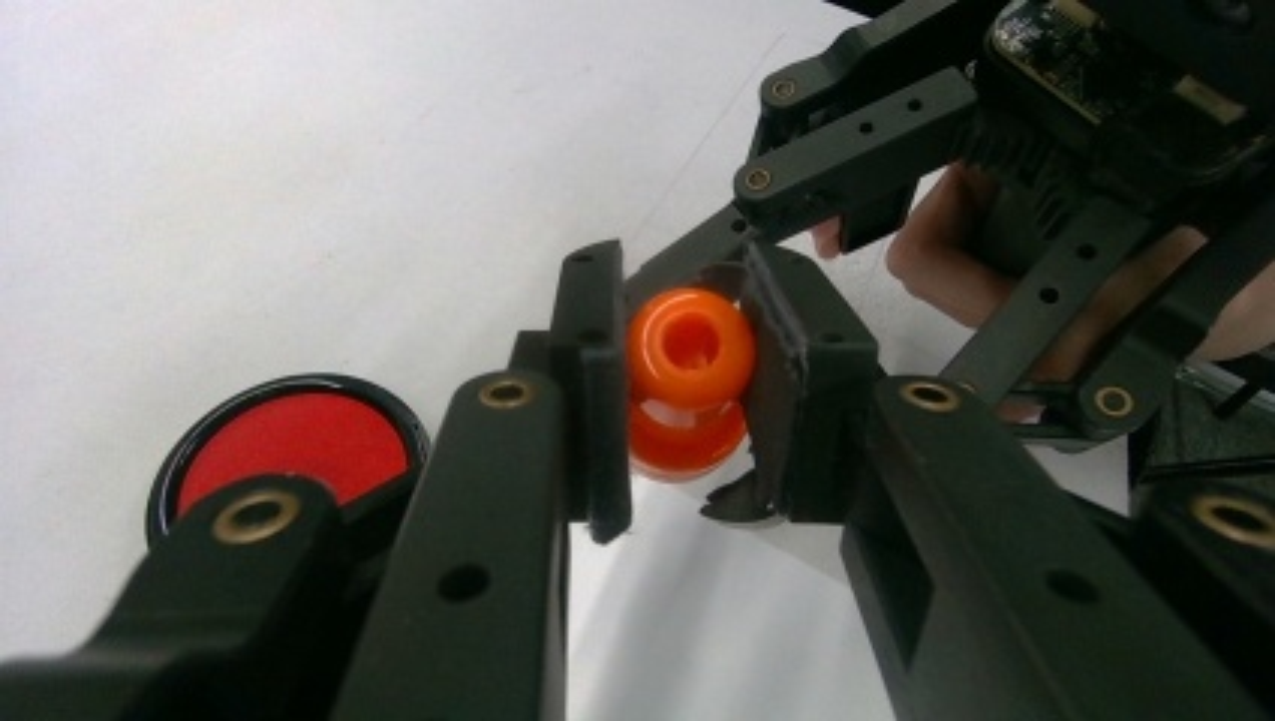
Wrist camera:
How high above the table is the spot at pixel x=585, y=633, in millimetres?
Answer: About 0 millimeters
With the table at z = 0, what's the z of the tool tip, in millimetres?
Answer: About 98 millimeters
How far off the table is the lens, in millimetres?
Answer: About 182 millimeters
